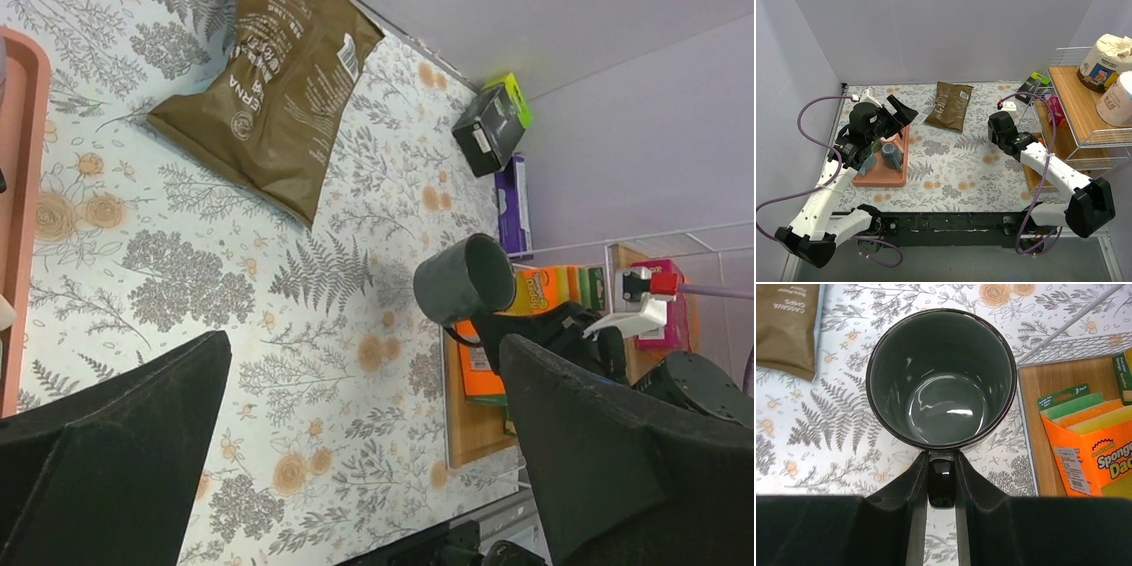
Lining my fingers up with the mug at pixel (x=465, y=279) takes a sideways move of 10 centimetres to the right.
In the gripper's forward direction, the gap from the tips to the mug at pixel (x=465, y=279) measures 24 centimetres.
